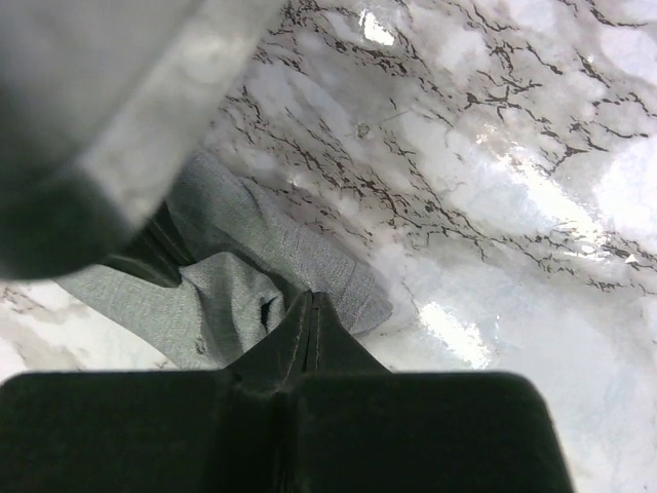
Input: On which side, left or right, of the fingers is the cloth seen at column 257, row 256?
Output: Going by the photo, left.
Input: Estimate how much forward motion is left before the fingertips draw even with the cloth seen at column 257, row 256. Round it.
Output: 1 in along the approach axis.
